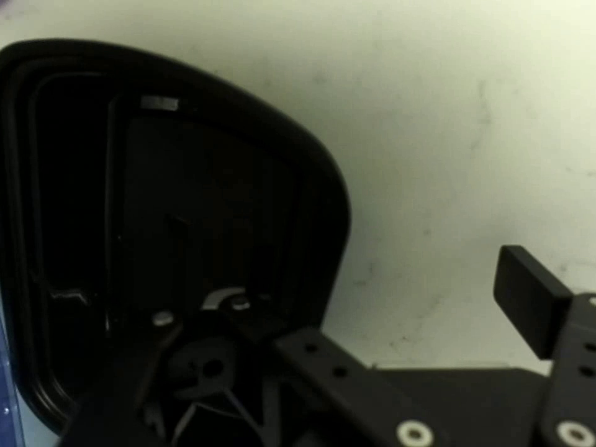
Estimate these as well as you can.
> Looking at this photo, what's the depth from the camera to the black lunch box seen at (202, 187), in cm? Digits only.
21.5
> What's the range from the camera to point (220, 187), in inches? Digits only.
8.3
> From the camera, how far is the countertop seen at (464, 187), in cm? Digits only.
17.7
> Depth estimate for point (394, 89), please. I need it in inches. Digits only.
6.8
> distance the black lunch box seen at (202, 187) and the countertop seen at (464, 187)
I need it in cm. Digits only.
11.6
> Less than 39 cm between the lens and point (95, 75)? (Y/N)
Y.
